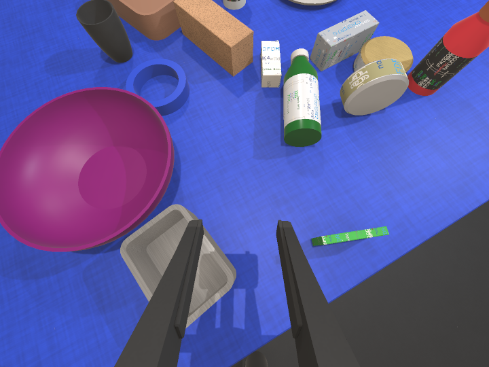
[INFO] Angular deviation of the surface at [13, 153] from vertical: 10°
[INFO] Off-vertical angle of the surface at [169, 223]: 1°
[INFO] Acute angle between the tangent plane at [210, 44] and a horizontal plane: 90°
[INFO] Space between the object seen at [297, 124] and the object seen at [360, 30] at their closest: 2 centimeters
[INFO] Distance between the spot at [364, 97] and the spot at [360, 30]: 13 centimeters
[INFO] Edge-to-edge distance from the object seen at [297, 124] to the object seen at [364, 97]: 3 centimeters
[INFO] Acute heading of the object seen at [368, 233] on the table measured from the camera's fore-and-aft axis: 85°
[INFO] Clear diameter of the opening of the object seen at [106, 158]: 22 centimeters
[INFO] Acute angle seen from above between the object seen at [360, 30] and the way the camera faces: 62°
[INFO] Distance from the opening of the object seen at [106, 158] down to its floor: 6 centimeters
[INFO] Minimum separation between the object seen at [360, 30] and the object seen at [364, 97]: 7 centimeters
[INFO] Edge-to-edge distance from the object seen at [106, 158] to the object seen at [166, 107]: 2 centimeters
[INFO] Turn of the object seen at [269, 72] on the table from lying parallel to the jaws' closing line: 89°
